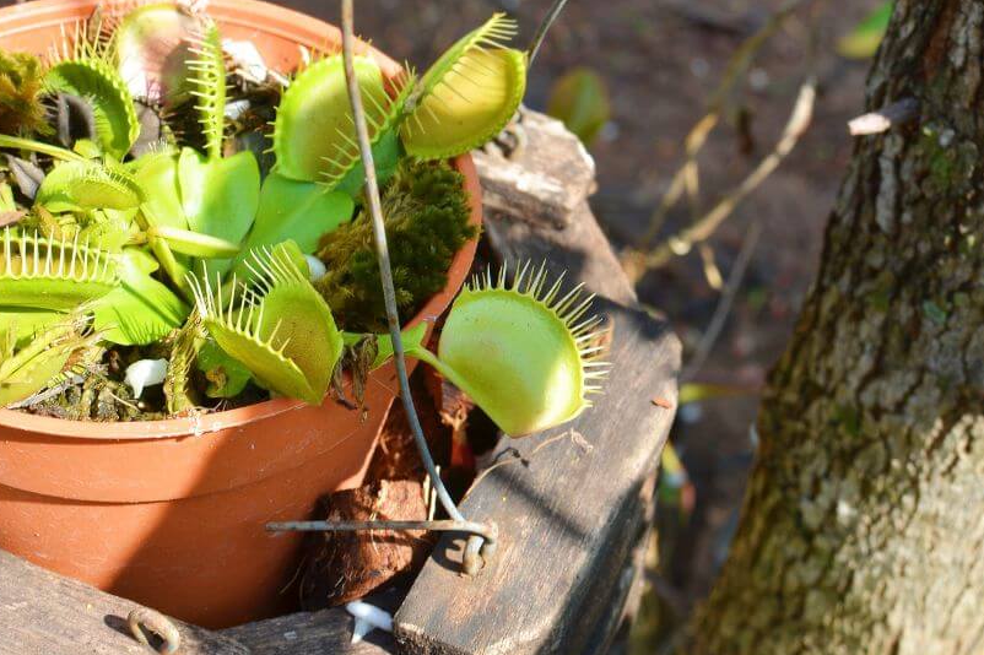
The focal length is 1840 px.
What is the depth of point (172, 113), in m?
0.335
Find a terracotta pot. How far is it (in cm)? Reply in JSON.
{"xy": [130, 472], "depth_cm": 28.5}
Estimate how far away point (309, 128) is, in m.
0.317
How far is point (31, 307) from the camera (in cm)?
28.8
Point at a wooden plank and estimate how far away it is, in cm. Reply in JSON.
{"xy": [550, 490], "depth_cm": 30.1}
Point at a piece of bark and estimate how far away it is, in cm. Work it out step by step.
Position in the image: (376, 499)
Edges: (325, 605), (434, 399)
Size in the image = √((434 − 325)² + (605 − 399)²) = 233 px
Real size ≈ 3.9 cm
Distance = focal length × real size / size in the image = 1840 × 3.9 / 233 = 30.8 cm
